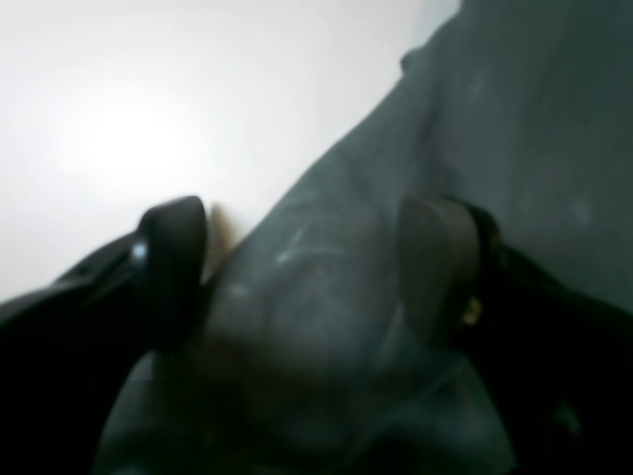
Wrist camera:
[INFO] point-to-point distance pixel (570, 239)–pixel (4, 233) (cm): 17.7
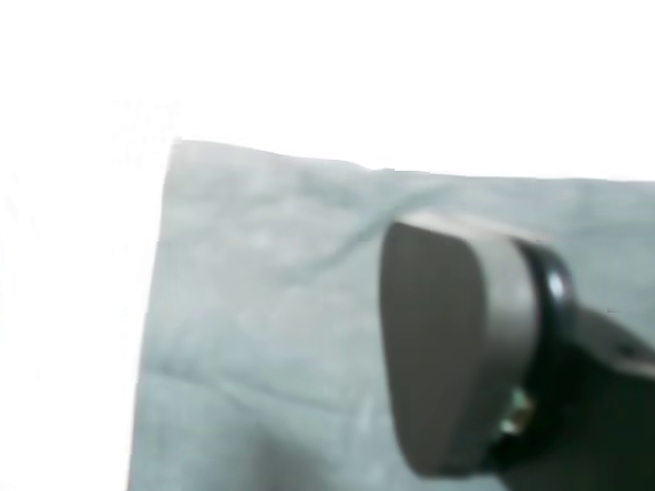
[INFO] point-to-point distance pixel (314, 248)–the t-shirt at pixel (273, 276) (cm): 1.6
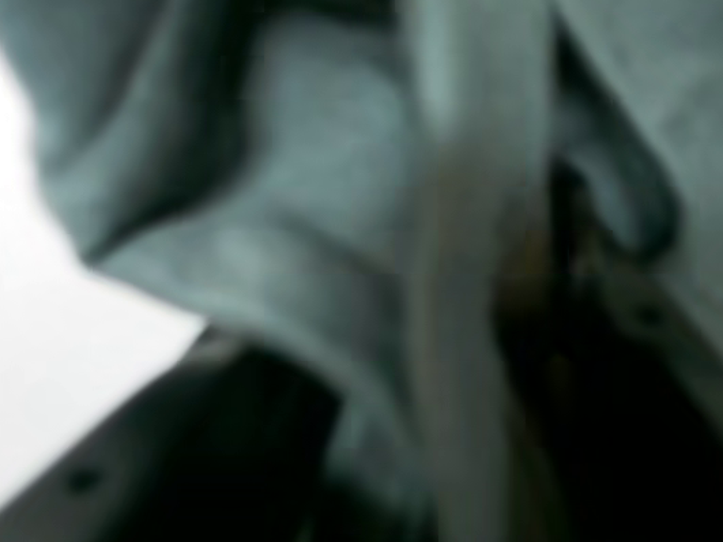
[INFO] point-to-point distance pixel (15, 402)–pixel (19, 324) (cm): 1.4
